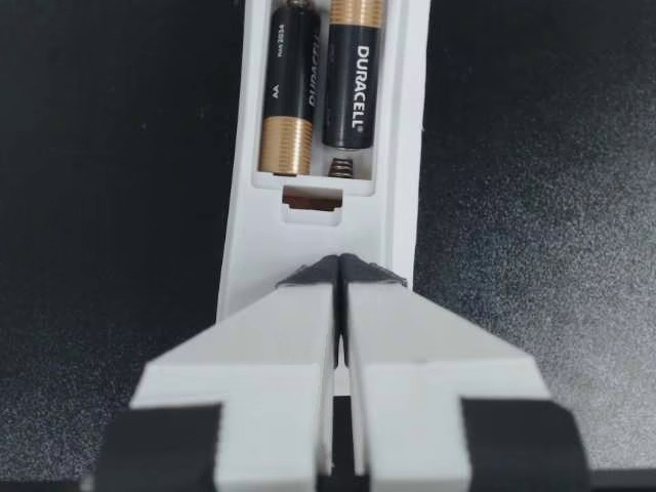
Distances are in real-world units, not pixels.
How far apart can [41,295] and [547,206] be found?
0.154 meters

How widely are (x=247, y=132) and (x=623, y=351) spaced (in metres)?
0.127

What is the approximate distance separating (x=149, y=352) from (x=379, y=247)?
0.255 ft

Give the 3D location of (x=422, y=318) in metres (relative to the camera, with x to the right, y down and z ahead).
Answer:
(0.010, 0.010, 0.084)

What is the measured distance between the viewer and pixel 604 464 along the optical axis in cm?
19.2

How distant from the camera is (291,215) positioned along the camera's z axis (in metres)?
0.169

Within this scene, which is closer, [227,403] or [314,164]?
[227,403]

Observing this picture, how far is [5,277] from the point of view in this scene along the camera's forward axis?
0.194 m

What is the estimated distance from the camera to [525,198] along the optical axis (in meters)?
0.198

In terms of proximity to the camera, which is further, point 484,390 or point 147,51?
point 147,51

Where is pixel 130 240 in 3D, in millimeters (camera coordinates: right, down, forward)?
(-65, -1, 195)

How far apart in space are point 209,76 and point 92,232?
0.059 metres

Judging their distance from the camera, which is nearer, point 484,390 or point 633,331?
point 484,390

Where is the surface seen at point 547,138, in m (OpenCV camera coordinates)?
(0.061, -0.032, 0.200)

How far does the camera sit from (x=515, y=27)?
0.666ft

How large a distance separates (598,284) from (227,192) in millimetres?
115

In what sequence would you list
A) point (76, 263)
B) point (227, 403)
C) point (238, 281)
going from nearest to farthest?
point (227, 403)
point (238, 281)
point (76, 263)

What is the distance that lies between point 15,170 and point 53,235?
0.023 meters

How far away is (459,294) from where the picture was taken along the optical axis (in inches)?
7.70

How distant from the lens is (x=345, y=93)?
0.171 meters

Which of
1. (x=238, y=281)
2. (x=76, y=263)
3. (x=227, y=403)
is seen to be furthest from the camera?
(x=76, y=263)

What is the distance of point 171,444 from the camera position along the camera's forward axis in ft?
0.186

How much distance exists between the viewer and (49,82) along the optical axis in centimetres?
19.9
